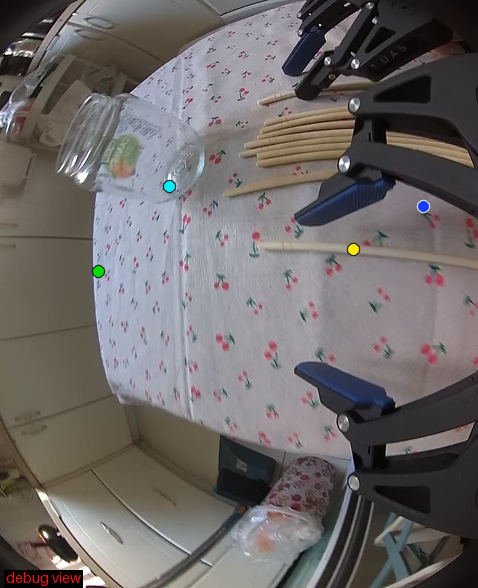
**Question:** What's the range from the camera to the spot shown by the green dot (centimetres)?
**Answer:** 28.8

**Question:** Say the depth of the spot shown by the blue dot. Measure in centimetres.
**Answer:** 9.7

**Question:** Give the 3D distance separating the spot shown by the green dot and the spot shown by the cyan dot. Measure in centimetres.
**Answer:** 19.7

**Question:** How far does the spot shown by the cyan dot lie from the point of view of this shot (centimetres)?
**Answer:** 17.2

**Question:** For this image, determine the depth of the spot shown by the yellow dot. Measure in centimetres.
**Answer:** 12.6

